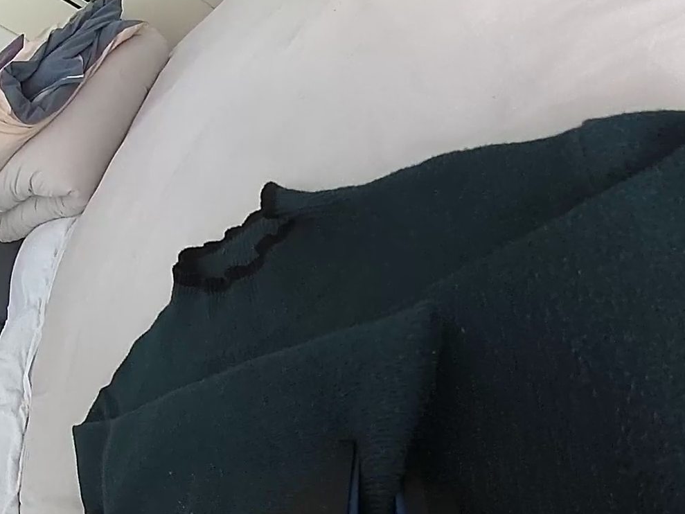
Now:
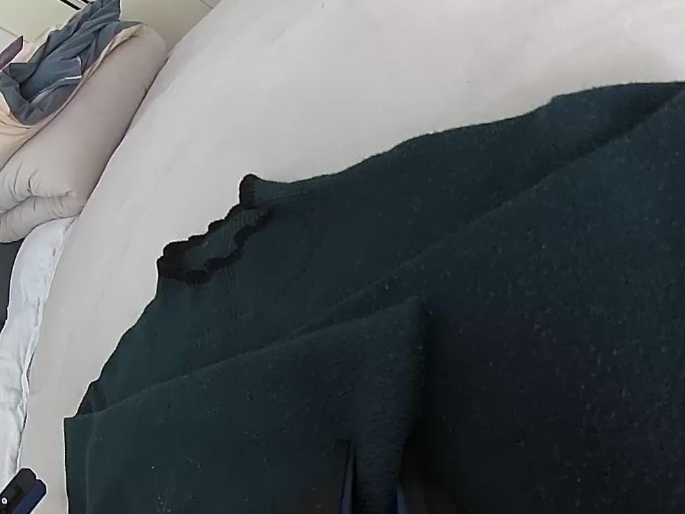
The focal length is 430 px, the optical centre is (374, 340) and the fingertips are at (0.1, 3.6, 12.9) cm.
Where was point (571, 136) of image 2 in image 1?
[603, 162]
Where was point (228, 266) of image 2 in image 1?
[249, 275]
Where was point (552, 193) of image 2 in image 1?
[586, 221]
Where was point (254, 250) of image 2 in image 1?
[276, 260]
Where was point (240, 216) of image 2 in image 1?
[259, 224]
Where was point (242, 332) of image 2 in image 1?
[265, 343]
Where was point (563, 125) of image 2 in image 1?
[595, 150]
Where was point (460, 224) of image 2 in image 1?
[497, 242]
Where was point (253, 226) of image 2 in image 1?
[275, 236]
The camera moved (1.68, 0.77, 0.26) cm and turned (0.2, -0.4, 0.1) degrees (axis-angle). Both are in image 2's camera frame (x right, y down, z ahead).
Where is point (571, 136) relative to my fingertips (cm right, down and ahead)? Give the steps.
Same point in image 1: (603, 162)
Lens distortion: too large to triangulate
Depth ≈ 11.6 cm
Right of the camera ≈ 6.3 cm
Down from the camera ≈ -6.6 cm
From the fingertips = (right, down, depth) − fingertips = (6.3, -6.6, 11.6) − (0.1, 3.6, 12.9) = (6.2, -10.2, -1.3) cm
Between the fingers? no
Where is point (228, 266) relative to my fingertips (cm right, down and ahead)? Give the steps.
Same point in image 1: (249, 275)
Lens distortion: too large to triangulate
Depth ≈ 22.0 cm
Right of the camera ≈ -7.9 cm
Down from the camera ≈ -4.0 cm
From the fingertips = (right, down, depth) − fingertips = (-7.9, -4.0, 22.0) − (0.1, 3.6, 12.9) = (-8.0, -7.6, 9.1) cm
Between the fingers? no
